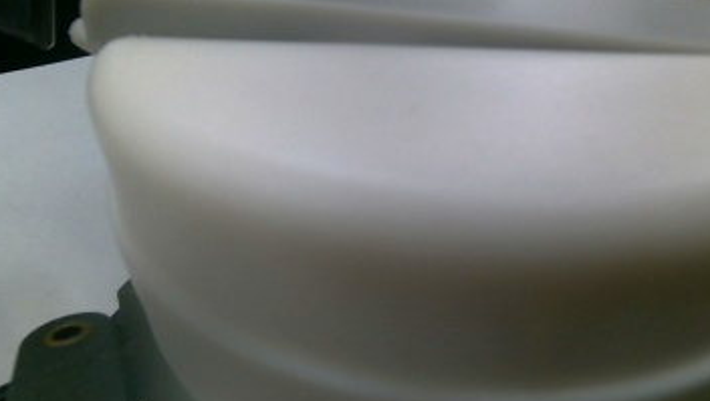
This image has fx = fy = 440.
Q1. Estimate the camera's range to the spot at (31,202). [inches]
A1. approx. 8.5 in

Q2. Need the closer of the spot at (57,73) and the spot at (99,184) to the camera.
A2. the spot at (99,184)

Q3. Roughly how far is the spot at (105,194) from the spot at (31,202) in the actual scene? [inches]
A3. approx. 1.3 in

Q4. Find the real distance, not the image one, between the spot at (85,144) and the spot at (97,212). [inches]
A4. approx. 2.9 in

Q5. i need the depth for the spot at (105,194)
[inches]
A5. approx. 8.7 in

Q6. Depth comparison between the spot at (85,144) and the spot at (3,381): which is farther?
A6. the spot at (85,144)

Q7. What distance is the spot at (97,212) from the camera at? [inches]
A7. approx. 8.3 in

